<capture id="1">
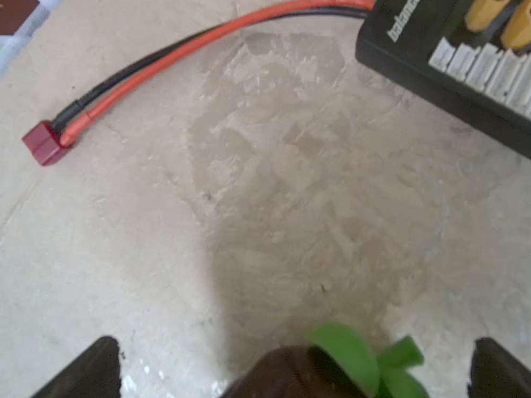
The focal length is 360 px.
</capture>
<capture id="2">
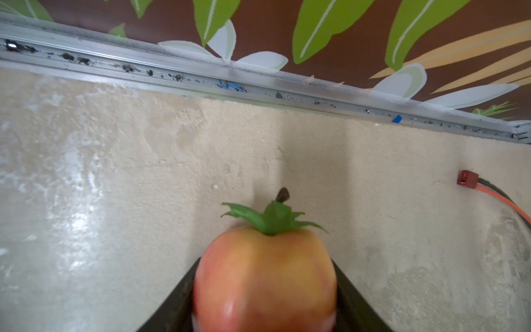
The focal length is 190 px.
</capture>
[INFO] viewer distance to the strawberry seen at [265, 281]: 0.059m.
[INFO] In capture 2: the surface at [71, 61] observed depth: 0.136m.
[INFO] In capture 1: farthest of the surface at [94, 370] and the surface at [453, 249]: The surface at [453, 249].
